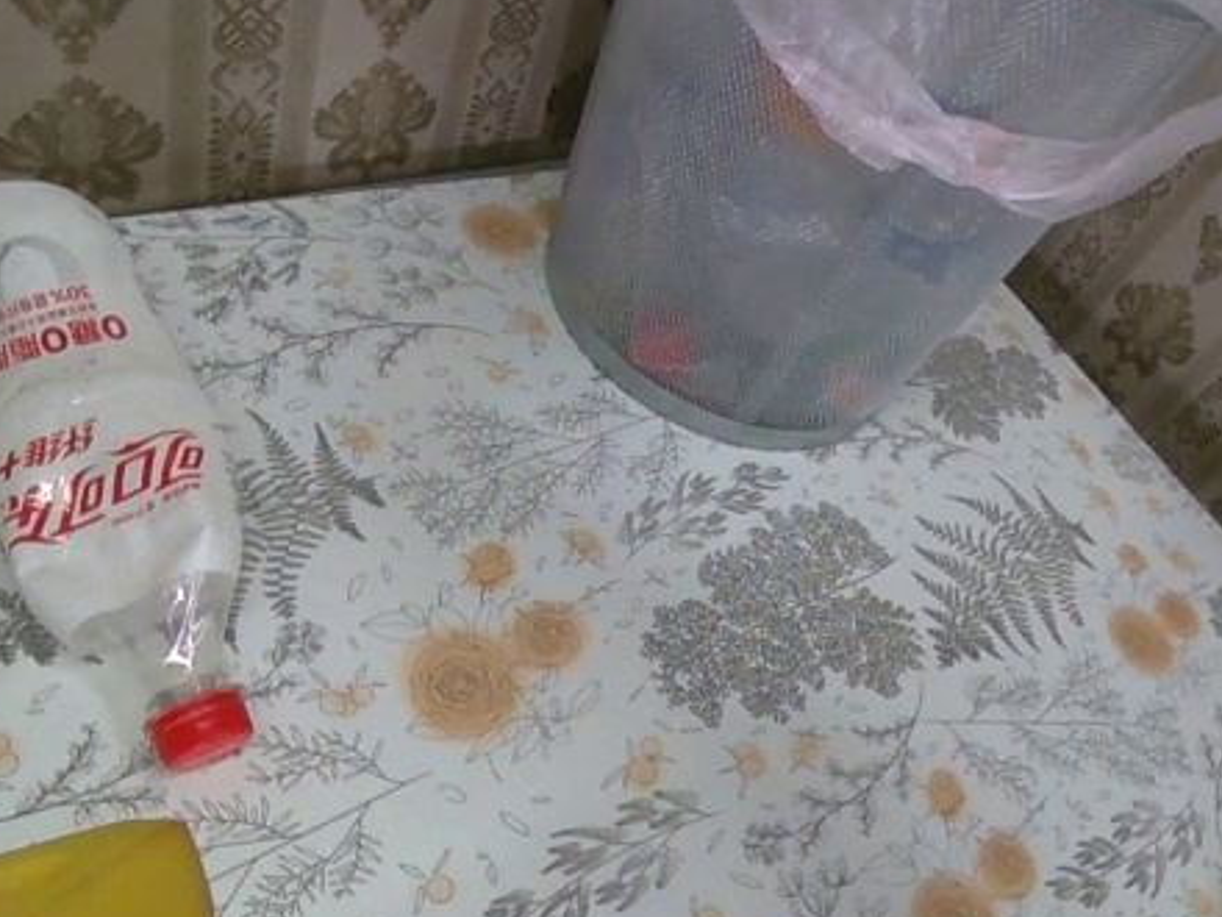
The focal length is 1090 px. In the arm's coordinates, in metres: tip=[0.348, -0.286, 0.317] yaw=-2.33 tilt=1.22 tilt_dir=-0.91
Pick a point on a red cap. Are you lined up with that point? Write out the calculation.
Red cap: pixel (198, 726)
Where the gripper would land if it went straight down: below the image
Offset right in the image ≈ -0.076 m
Offset up in the image ≈ 0.134 m
Image right, in the arm's axes = (cos(yaw), sin(yaw)) = (cos(-2.33), sin(-2.33)) = (-0.688, -0.725)
Image up, in the arm's axes = (-sin(yaw), cos(yaw)) = (0.725, -0.688)
Move = offset right · image right + offset up · image up = -0.076 · (-0.688, -0.725) + 0.134 · (0.725, -0.688) = (0.149, -0.037) m
Target = tip + move = (0.348, -0.286) + (0.149, -0.037) = (0.497, -0.323) m
Distance to move = √(0.149² + (-0.037)²) = 0.154 m
Lined up (within 0.02 m)? 0.154 ≥ 0.02, so no
